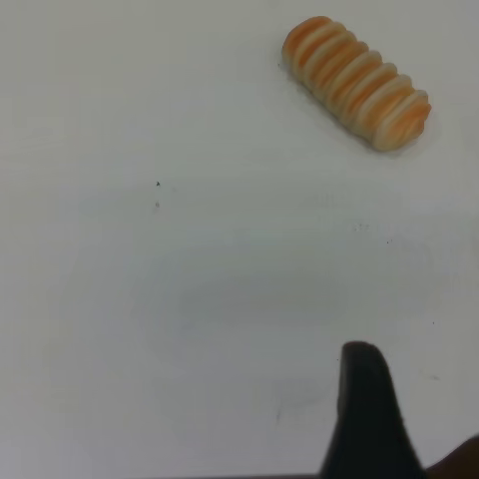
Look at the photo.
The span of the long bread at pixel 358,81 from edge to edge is 6.2 cm.
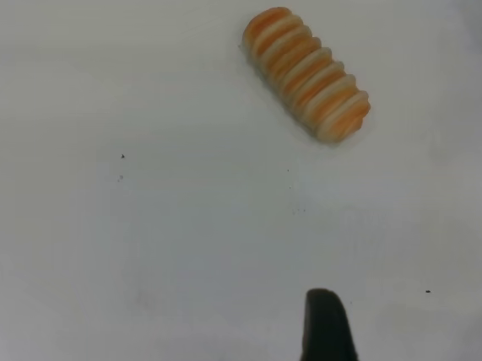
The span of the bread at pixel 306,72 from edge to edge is 6.2 cm.
